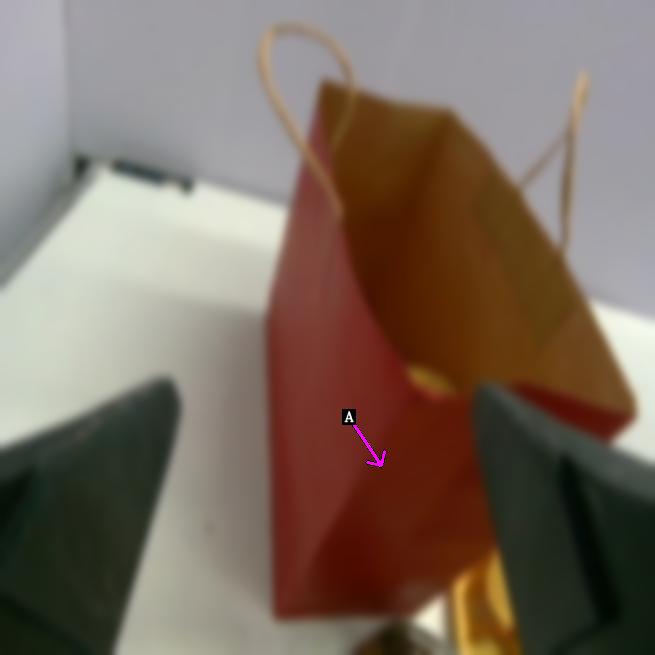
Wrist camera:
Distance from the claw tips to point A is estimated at 11 centimeters.
